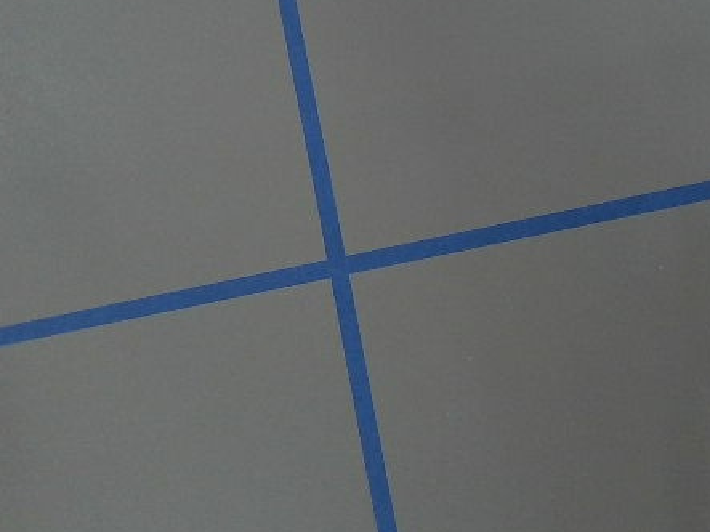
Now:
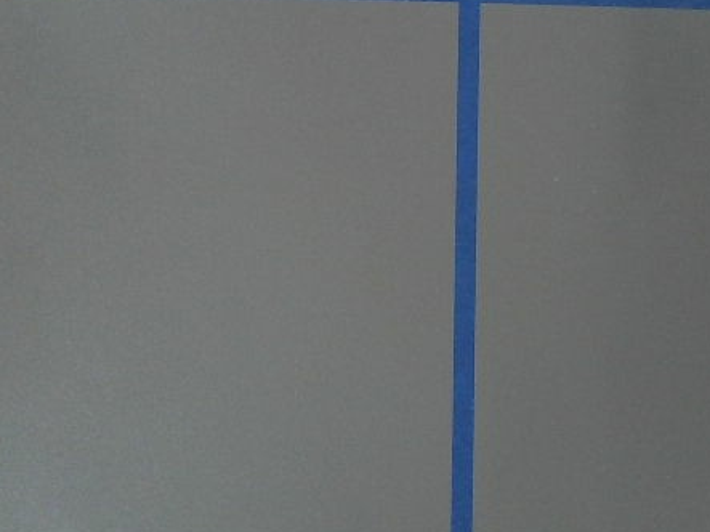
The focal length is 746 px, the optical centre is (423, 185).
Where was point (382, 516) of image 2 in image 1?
out of view
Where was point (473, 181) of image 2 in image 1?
[376, 432]
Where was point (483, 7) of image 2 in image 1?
[352, 277]
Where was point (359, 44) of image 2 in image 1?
[254, 333]
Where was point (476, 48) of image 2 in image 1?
[354, 314]
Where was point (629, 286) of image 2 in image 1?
[535, 497]
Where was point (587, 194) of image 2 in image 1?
[478, 421]
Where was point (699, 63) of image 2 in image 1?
[550, 282]
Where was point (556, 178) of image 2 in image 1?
[448, 413]
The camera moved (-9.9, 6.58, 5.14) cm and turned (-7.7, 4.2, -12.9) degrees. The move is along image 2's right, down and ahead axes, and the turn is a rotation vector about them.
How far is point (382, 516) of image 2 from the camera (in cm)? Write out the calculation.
Same point in image 1: out of view, so can't triangulate
Estimated depth: about 34.7 cm
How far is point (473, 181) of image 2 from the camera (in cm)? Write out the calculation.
Same point in image 1: (376, 432)
Lens distortion: small
Corrected for the turn = (376, 432) rotated by (7.7, -4.2, 12.9) degrees = (282, 305)
Disparity in x = 282 - 473 = -191 px
Pixels from centre = 282 - 423 = -141 px
Depth = (focal length * move right - pixels from centre * move ahead) / disparity = (746 * (-9.9) - (-141) * 5.14) / (-191) = (-7385.4 - (-724.74)) / (-191) = -6660.66 / (-191) = 34.9 cm
